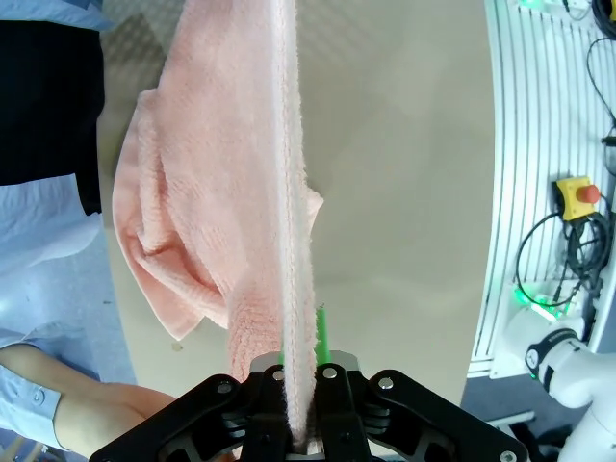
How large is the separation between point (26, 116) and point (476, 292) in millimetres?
682

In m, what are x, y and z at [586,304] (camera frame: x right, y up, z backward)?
(0.673, -0.165, -0.631)

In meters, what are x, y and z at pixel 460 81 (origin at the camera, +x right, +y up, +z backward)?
(0.217, 0.217, -0.424)

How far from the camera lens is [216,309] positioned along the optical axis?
46.8cm

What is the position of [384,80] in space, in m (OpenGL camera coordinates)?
(0.105, 0.209, -0.429)

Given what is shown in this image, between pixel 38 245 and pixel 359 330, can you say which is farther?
pixel 359 330

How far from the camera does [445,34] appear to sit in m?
0.407

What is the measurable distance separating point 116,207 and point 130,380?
60.71 inches

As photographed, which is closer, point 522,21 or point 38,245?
point 38,245

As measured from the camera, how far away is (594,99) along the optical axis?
0.540 m

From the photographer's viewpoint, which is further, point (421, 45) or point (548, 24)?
point (548, 24)

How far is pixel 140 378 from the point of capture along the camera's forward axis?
55.2 centimetres

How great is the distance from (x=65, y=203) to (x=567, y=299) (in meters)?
0.931

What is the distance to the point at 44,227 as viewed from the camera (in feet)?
1.234

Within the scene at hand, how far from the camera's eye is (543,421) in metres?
1.617

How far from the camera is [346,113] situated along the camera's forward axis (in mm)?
441

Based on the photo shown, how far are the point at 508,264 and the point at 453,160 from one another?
1.061 ft

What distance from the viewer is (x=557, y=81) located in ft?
1.765

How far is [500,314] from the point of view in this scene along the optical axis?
0.662 metres

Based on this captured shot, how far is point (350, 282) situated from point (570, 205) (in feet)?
1.549

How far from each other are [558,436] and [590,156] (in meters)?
2.214
